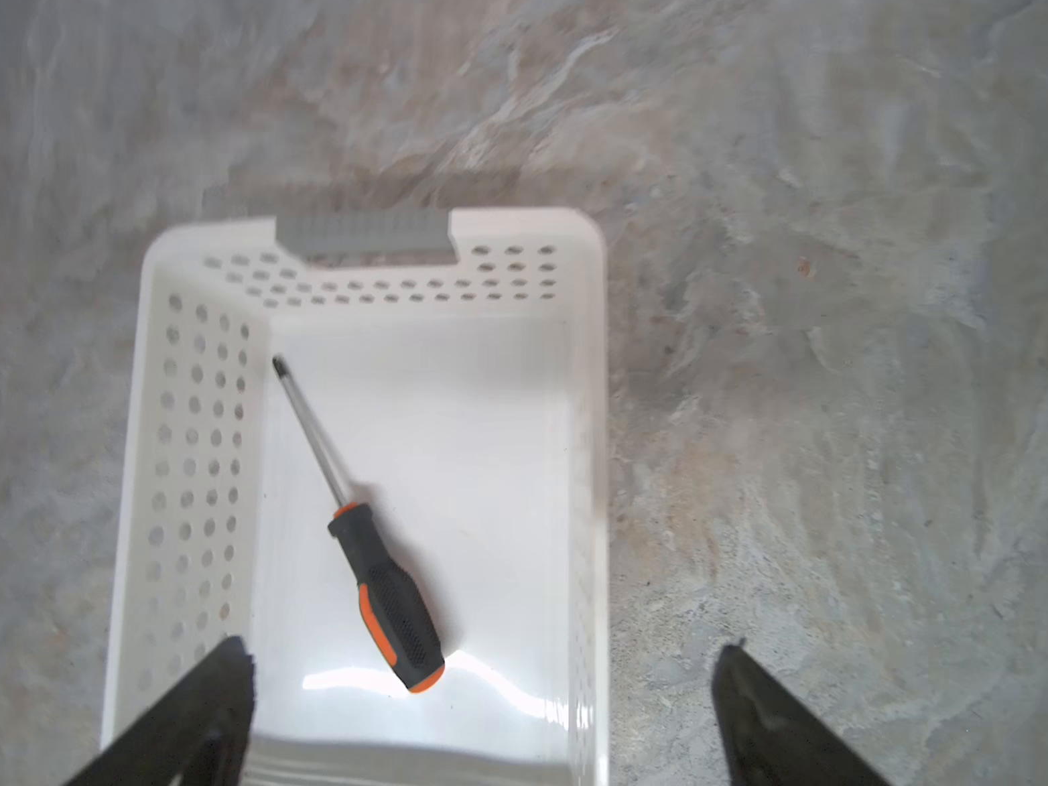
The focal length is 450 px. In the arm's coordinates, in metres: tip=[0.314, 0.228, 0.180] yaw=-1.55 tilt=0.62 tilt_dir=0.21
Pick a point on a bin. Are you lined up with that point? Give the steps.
Bin: at (191, 470)
Spot straight below the gripper: (538, 538)
Gap right in the picture ≈ -0.173 m
Gap up in the picture ≈ 0.038 m
Picture right, in the arm's axes = (cos(yaw), sin(yaw)) = (cos(-1.55), sin(-1.55)) = (0.021, -1.000)
Picture up, in the arm's axes = (-sin(yaw), cos(yaw)) = (1.000, 0.021)
Move = gap right * picture right + gap up * picture up = -0.173 * (0.021, -1.000) + 0.038 * (1.000, 0.021) = (0.034, 0.174) m
New position = tip + move = (0.314, 0.228) + (0.034, 0.174) = (0.348, 0.402) m
Length of the move = sqrt(0.034^2 + 0.174^2) = 0.177 m
Lined up (within 0.02 m)? 0.177 >= 0.02, so no
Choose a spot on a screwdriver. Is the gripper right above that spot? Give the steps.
Screwdriver: at (350, 520)
Spot straight below the gripper: (538, 538)
Gap right in the picture ≈ -0.101 m
Gap up in the picture ≈ 0.011 m
Picture right, in the arm's axes = (cos(yaw), sin(yaw)) = (cos(-1.55), sin(-1.55)) = (0.021, -1.000)
Picture up, in the arm's axes = (-sin(yaw), cos(yaw)) = (1.000, 0.021)
Move = gap right * picture right + gap up * picture up = -0.101 * (0.021, -1.000) + 0.011 * (1.000, 0.021) = (0.009, 0.101) m
New position = tip + move = (0.314, 0.228) + (0.009, 0.101) = (0.323, 0.329) m
Length of the move = sqrt(0.009^2 + 0.101^2) = 0.101 m
Lined up (within 0.02 m)? 0.101 >= 0.02, so no
